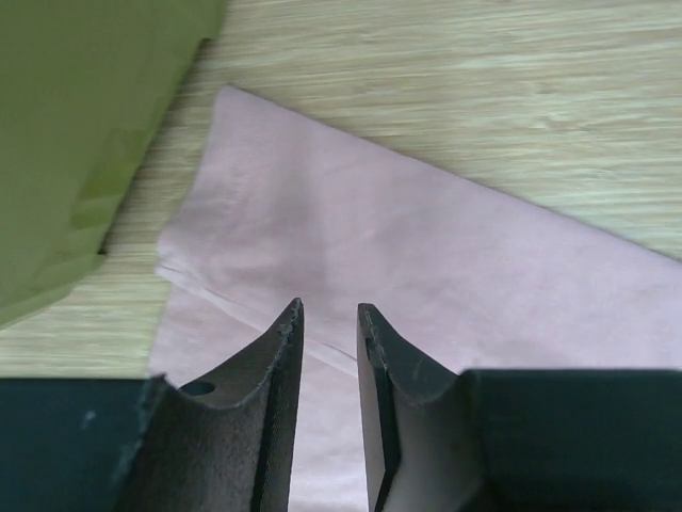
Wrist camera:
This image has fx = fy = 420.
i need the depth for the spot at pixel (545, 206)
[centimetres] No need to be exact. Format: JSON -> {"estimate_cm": 20}
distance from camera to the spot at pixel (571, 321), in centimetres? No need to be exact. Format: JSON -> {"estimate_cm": 20}
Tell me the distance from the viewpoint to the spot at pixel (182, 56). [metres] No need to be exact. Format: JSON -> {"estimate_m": 0.19}
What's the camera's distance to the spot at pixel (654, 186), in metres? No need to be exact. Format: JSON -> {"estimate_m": 0.19}
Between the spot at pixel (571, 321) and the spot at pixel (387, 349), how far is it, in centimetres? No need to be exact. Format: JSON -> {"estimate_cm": 15}
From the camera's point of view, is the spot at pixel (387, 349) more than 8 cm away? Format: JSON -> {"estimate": true}
